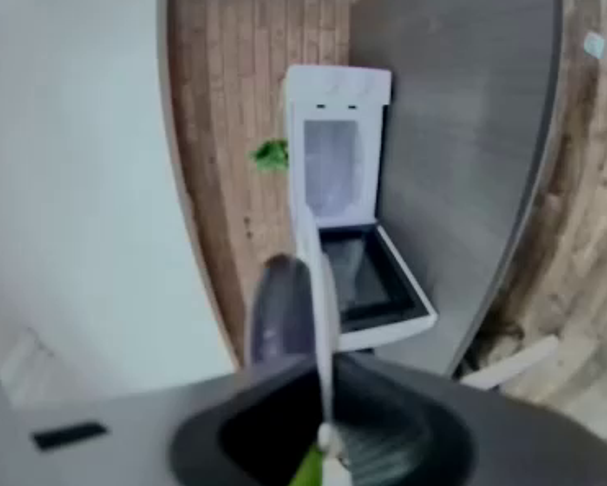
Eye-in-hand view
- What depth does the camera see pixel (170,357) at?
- Looks like 128.4 cm.
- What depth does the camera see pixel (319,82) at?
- Looks like 47.9 cm.
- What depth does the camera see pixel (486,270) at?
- Looks like 31.4 cm.
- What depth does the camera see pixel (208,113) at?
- Looks like 84.2 cm.
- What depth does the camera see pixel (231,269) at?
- Looks like 118.0 cm.
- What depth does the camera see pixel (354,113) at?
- Looks like 54.8 cm.
